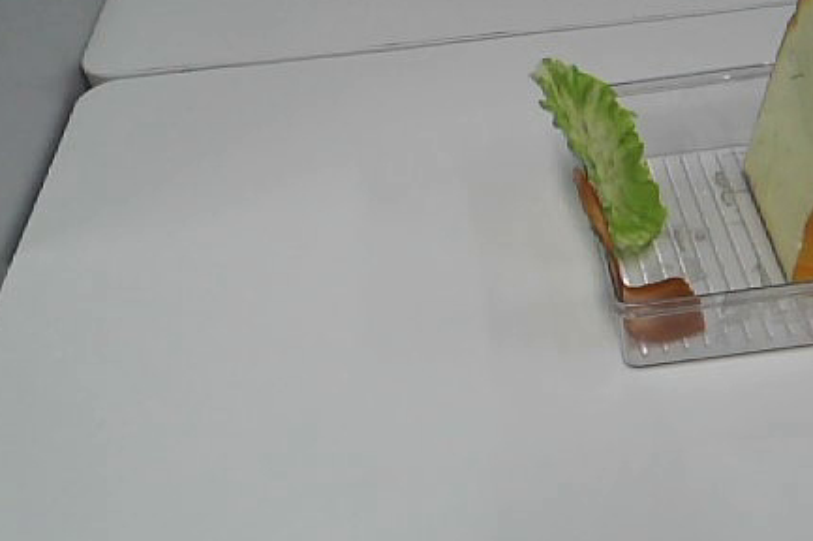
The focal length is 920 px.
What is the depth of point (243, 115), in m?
0.646
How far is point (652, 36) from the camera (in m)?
0.679
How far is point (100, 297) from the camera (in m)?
0.533
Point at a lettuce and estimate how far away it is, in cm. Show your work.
Position in the image: (605, 153)
Opposite edges: (564, 63), (654, 243)
Size in pixels = √((654 − 564)² + (243 − 63)²) = 201 px
Actual size ≈ 11.0 cm
Depth = focal length × actual size / size in pixels = 920 × 11.0 / 201 = 50.3 cm
